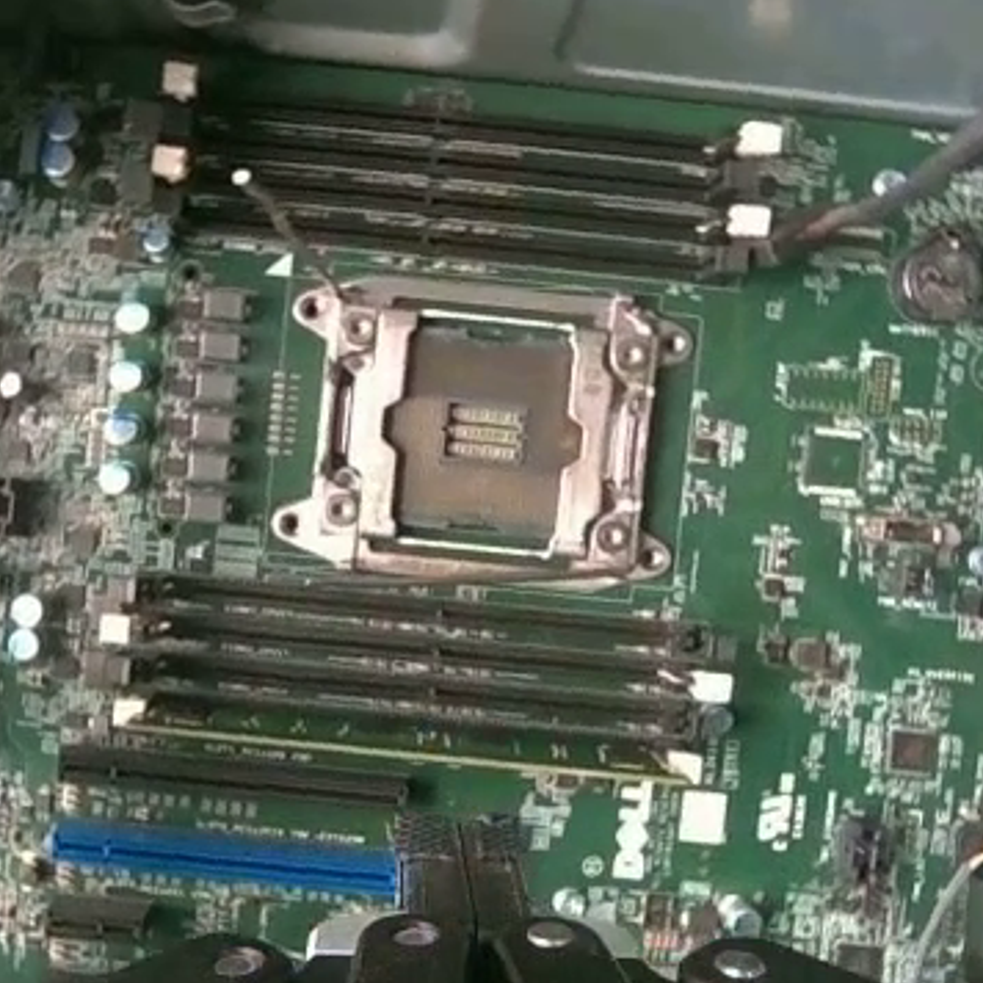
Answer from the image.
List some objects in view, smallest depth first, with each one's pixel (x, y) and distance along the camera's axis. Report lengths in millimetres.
black PCIe slot: [84, 763], 279 mm
blue PCIe slot: [81, 843], 281 mm
black PCIe slot: [473, 133], 282 mm
black PCIe slot: [528, 216], 282 mm
black PCIe slot: [238, 225], 283 mm
black RAM slot: [70, 915], 283 mm
black PCIe slot: [269, 161], 283 mm
metal CPU socket: [465, 429], 285 mm
black PCIe slot: [363, 680], 285 mm
black PCIe slot: [180, 622], 285 mm

